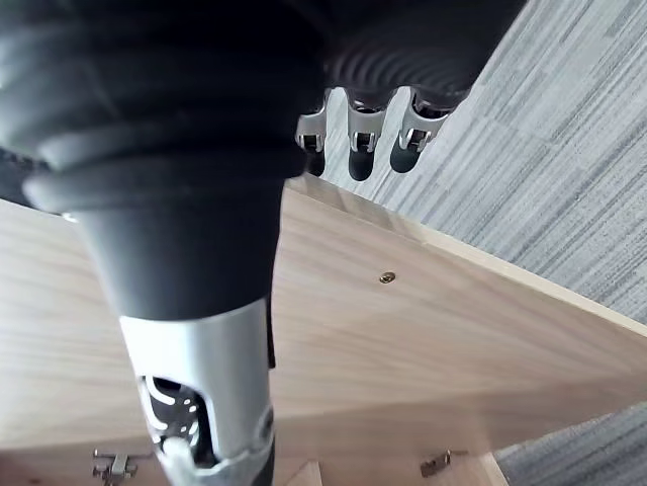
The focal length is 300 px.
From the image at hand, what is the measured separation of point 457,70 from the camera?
7.9 cm

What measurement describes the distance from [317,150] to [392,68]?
82mm

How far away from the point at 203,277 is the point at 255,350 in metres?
0.023

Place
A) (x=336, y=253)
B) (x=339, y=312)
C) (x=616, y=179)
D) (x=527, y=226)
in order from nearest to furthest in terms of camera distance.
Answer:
(x=336, y=253)
(x=339, y=312)
(x=616, y=179)
(x=527, y=226)

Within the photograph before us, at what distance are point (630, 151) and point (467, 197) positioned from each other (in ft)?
1.251

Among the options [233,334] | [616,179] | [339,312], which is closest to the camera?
[233,334]

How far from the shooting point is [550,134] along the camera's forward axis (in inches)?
30.93

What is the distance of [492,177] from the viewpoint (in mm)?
904

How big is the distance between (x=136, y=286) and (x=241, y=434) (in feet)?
0.137

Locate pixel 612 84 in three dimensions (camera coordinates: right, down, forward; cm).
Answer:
(69.1, -39.4, 68.6)

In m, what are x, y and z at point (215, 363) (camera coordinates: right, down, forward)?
(-0.021, 0.023, 0.064)

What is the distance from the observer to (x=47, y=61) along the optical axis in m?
0.046

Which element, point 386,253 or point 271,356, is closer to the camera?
point 271,356

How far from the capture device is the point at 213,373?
65 millimetres

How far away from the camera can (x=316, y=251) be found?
16.8cm

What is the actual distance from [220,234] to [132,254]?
17mm

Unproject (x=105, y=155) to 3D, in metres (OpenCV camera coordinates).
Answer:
(-0.034, -0.016, 0.049)

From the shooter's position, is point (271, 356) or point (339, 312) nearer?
point (271, 356)

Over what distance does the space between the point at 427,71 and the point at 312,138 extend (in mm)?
71

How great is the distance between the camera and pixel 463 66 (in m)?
0.078

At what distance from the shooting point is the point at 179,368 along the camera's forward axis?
63 mm

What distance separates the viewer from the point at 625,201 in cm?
64.8
